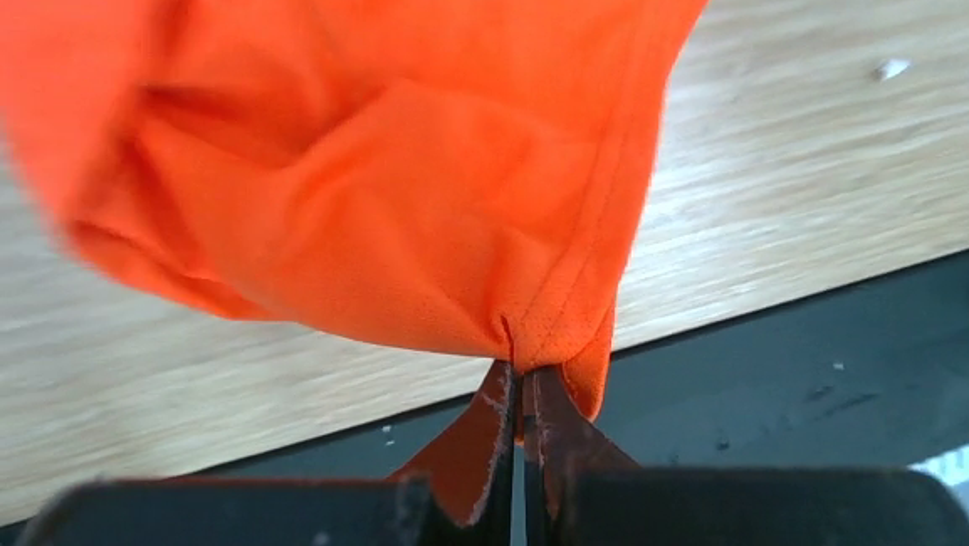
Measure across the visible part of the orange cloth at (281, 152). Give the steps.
Real size ≈ 23.0 cm
Opposite edges: (14, 152), (654, 152)
Size in the image = 654 − 14 = 640 px
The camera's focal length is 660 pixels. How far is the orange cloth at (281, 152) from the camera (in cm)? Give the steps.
Depth = focal length × real size ÷ size in the image = 660 × 23.0 ÷ 640 = 23.7 cm
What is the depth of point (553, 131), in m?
0.259
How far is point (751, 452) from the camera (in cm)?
32.0
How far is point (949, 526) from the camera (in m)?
0.033
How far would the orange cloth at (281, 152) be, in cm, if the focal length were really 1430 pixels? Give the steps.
Depth = focal length × real size ÷ size in the image = 1430 × 23.0 ÷ 640 = 51.4 cm
